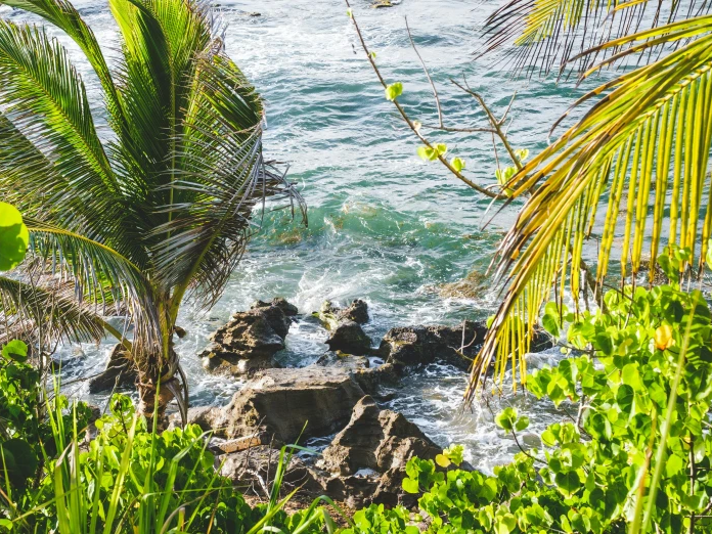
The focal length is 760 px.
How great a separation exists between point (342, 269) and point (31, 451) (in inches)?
454

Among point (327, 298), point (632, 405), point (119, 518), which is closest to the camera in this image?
point (632, 405)

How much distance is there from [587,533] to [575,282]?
88cm

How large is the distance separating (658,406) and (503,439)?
22.8ft

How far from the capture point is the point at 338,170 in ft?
58.8

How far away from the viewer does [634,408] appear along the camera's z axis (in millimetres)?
2118

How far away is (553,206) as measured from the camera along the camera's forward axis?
230cm

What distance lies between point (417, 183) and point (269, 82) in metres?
8.73

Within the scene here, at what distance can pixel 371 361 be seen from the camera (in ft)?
35.3

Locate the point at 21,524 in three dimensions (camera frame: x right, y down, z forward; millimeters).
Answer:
(-1042, 802, 2338)

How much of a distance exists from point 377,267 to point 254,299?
2.46 meters

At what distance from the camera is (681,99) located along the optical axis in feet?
7.85

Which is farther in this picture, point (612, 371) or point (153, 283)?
point (153, 283)

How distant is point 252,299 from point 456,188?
599 centimetres

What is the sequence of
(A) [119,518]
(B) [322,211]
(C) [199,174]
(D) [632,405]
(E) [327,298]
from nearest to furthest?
(D) [632,405] < (A) [119,518] < (C) [199,174] < (E) [327,298] < (B) [322,211]

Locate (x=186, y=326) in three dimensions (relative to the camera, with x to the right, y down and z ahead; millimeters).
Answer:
(-2826, 999, 12568)

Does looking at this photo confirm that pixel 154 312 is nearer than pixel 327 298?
Yes

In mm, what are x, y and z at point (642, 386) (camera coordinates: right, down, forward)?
(796, 331, 2117)

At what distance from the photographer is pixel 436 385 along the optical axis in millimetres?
10087

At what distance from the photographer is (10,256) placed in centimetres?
173

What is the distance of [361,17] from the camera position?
30.0m

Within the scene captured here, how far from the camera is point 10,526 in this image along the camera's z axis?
2.24 metres

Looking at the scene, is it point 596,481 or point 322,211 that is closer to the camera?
point 596,481
